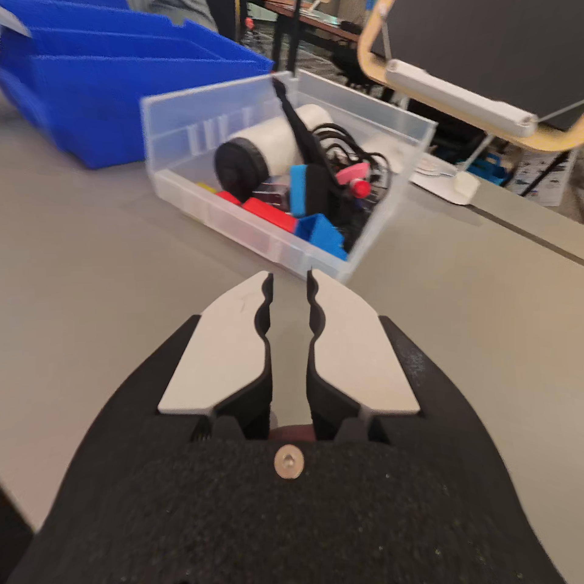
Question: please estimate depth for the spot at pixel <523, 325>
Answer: Its depth is about 0.273 m.

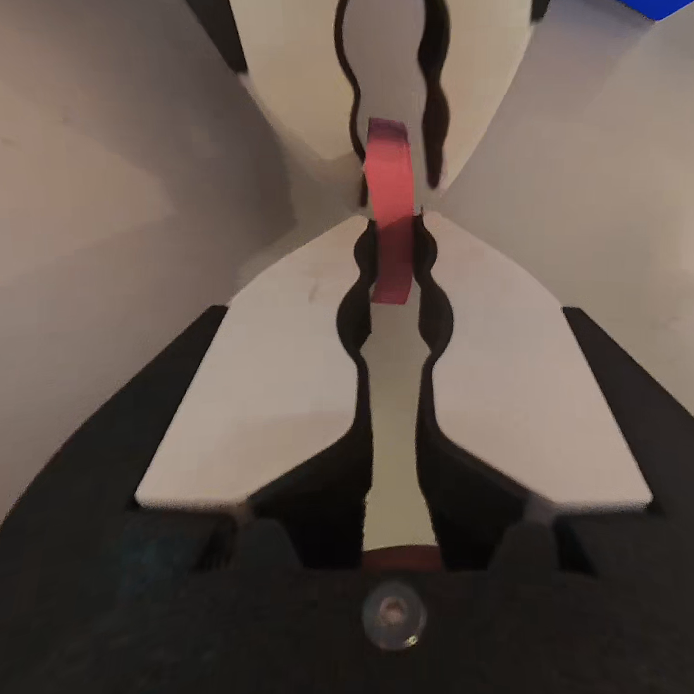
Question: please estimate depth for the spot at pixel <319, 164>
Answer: Its depth is about 0.133 m.

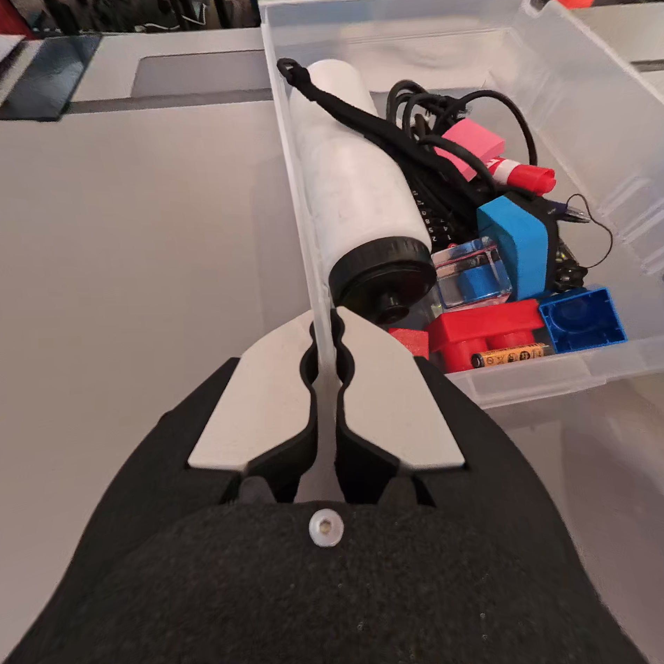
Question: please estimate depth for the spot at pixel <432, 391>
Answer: Its depth is about 0.082 m.

